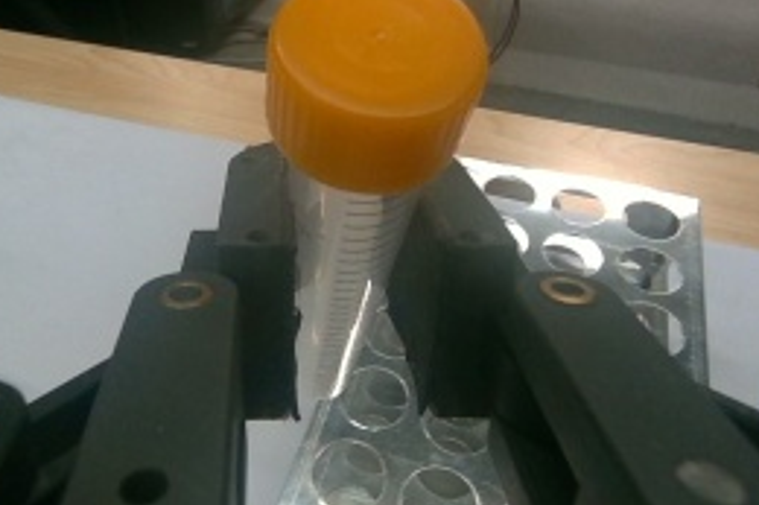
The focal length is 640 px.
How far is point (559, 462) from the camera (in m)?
0.07
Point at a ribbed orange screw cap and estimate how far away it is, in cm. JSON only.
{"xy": [378, 51], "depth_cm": 6.2}
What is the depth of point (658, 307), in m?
0.19
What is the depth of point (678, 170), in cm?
36.5
